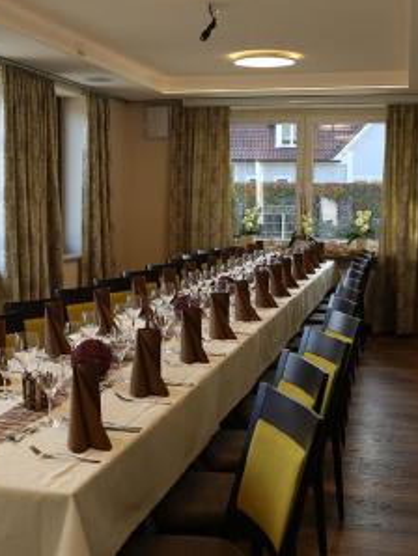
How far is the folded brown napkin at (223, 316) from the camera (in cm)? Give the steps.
Endpoints: (222, 292), (222, 340)
Actual size ≈ 24.2 cm
Apparent size = 340 - 292 = 48 px
Focal length ≈ 840 px
Depth = focal length × actual size / apparent size = 840 × 24.2 / 48 = 423.5 cm
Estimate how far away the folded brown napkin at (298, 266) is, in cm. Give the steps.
Endpoints: (296, 252), (301, 279)
Actual size ≈ 22.9 cm
Apparent size = √((301 - 296)² + (279 - 252)²) = 27 px
Depth = focal length × actual size / apparent size = 840 × 22.9 / 27 = 712.4 cm
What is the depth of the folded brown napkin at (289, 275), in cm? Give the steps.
Endpoints: (284, 256), (293, 288)
Actual size ≈ 25.3 cm
Apparent size = √((293 - 284)² + (288 - 256)²) = 33 px
Depth = focal length × actual size / apparent size = 840 × 25.3 / 33 = 644.0 cm
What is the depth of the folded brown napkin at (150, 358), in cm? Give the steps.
Endpoints: (146, 326), (149, 396)
Actual size ≈ 25.6 cm
Apparent size = √((149 - 146)² + (396 - 326)²) = 70 px
Depth = focal length × actual size / apparent size = 840 × 25.6 / 70 = 307.2 cm
